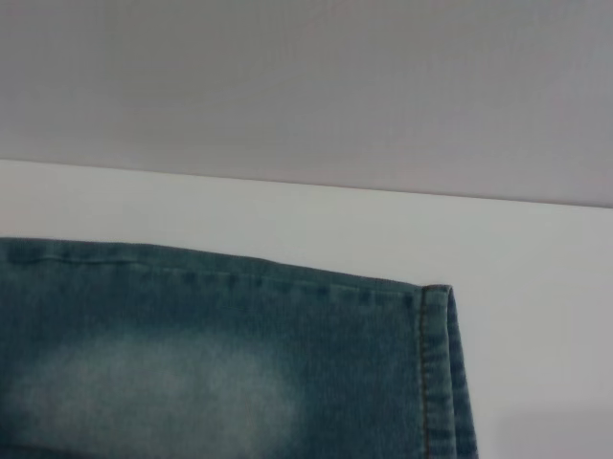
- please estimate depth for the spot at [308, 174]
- approx. 41.8 cm
